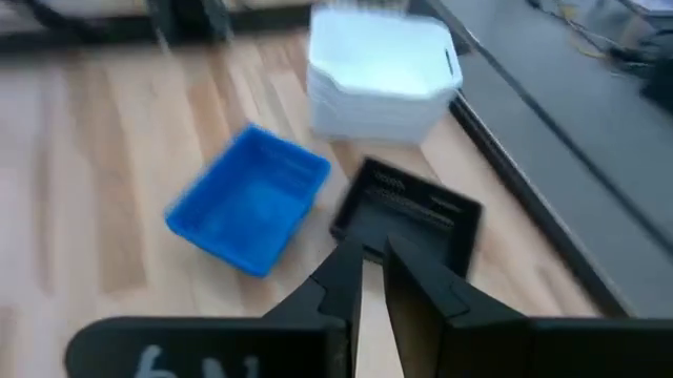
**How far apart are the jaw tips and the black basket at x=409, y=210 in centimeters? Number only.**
36.3

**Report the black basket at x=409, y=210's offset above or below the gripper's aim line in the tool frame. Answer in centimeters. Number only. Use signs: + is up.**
-13.2

